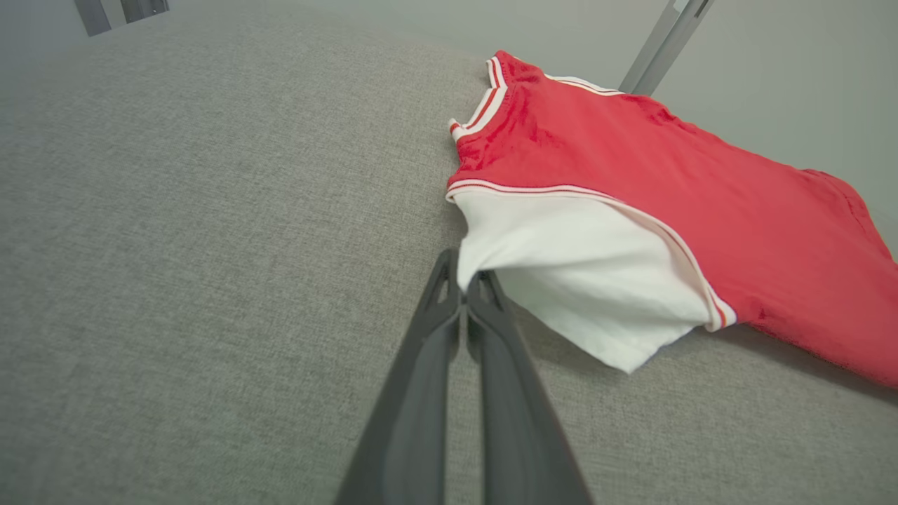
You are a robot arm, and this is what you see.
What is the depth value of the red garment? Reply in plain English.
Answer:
Roughly 25.1 centimeters from the viewpoint.
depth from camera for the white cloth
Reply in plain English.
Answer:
Around 14.0 centimeters.
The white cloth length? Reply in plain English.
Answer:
Estimated 12.4 centimeters.
